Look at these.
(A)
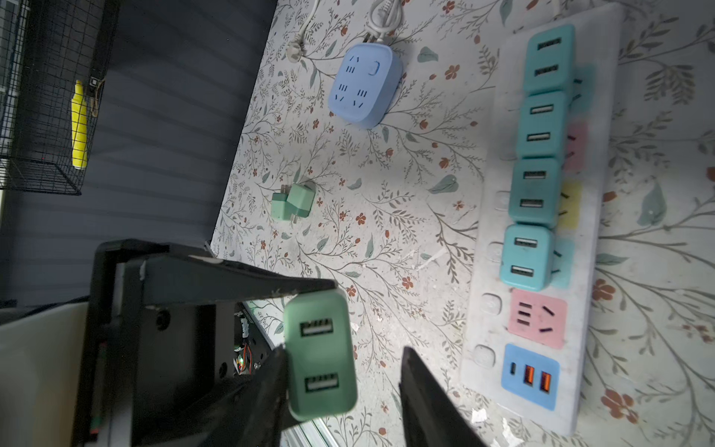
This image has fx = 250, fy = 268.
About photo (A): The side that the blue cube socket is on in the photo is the right.
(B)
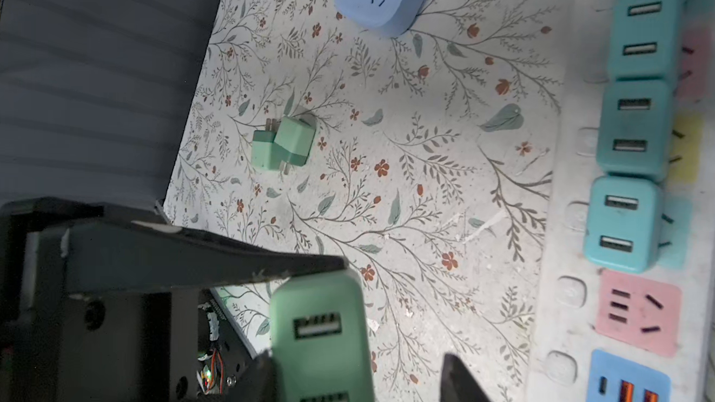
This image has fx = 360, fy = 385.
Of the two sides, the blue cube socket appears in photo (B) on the right.
